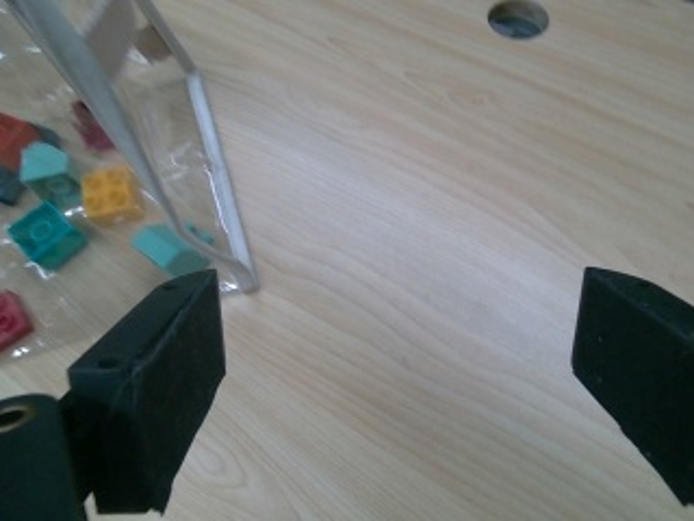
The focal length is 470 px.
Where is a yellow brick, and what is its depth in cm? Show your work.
Location: (109, 194)
Edges: (84, 198), (137, 190)
Size in pixels = √((137 − 84)² + (198 − 190)²) = 54 px
Real size ≈ 3.3 cm
Distance = focal length × real size ÷ size in pixels = 470 × 3.3 ÷ 54 = 28.7 cm
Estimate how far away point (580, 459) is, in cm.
24.4
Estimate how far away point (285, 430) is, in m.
0.260
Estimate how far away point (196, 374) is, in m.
0.081
